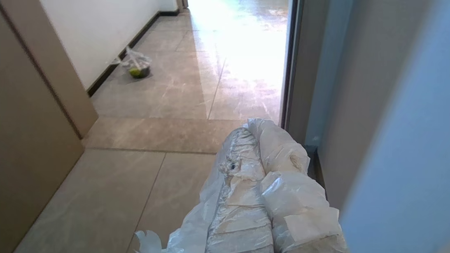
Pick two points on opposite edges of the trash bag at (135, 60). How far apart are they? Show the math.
Actual size: about 15.8 cm
Endpoints: (128, 72), (140, 52)
Apparent size = sqrt((140 - 128)^2 + (72 - 52)^2) = 23 px
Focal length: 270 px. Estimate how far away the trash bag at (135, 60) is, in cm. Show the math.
Distance from the camera = focal length * actual size / apparent size = 270 * 15.8 / 23 = 185.5 cm
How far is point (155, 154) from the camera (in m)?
1.260
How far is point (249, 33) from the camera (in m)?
2.230
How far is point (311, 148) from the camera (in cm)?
115.9
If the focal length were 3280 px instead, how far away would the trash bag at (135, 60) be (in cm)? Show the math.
Distance from the camera = focal length * actual size / apparent size = 3280 * 15.8 / 23 = 2253.2 cm
